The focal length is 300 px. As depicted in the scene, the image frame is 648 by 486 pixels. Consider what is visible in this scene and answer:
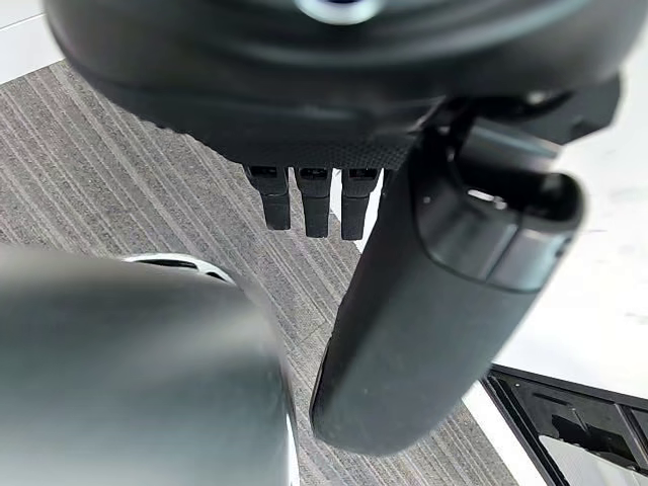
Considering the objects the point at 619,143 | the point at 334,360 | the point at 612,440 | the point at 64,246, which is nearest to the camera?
the point at 334,360

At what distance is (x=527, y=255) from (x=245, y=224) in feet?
1.951

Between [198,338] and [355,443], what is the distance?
0.048 meters

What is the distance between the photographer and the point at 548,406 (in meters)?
0.467

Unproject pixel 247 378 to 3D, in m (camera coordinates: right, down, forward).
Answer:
(-0.022, 0.029, 0.072)

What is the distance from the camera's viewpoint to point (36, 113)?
19.96 inches

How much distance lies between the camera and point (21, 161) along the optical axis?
49.4 cm

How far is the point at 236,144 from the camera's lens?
0.241 feet

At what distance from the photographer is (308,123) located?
53mm

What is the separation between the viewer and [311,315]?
24.21 inches

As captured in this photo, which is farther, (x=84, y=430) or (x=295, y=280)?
(x=295, y=280)

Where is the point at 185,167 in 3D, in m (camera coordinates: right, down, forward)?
(-0.291, -0.172, 0.576)

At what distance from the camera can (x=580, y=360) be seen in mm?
362

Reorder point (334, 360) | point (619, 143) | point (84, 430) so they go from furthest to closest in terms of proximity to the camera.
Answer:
point (619, 143), point (334, 360), point (84, 430)

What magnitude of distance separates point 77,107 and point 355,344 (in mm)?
717

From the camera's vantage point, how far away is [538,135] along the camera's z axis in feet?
0.154

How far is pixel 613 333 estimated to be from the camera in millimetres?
307

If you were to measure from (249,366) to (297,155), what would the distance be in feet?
0.180

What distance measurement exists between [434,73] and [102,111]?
2.315ft

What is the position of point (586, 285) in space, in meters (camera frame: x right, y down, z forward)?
(0.245, 0.027, 0.297)

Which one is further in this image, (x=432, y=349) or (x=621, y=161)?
(x=621, y=161)

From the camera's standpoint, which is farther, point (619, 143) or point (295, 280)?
point (295, 280)

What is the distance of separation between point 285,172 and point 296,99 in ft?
0.243
